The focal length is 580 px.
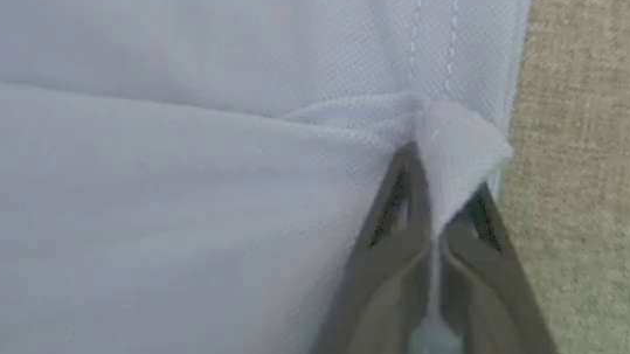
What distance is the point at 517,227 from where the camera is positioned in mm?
93

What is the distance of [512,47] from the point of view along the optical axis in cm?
9.3

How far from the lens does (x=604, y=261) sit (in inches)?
3.50

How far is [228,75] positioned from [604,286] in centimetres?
7.3

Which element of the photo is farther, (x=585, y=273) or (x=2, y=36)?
(x=2, y=36)

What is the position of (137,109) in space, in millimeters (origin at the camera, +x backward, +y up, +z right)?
(-108, 12, -31)

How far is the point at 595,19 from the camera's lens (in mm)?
90

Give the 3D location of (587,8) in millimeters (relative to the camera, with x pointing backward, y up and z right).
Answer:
(-91, 29, 46)

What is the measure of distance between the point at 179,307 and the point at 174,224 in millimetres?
14

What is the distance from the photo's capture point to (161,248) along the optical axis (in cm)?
10.5

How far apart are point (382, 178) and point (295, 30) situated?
0.031 meters

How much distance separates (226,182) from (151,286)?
0.84 inches

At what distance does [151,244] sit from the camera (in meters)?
0.106

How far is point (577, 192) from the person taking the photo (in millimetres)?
90

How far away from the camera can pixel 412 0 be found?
9.8 cm

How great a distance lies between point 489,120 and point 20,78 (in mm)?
86

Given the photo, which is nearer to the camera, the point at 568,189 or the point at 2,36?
the point at 568,189

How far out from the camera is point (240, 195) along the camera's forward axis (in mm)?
103

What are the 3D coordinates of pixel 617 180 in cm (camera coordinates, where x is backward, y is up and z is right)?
(-8.9, -0.1, 4.9)

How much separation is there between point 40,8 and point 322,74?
0.182 ft
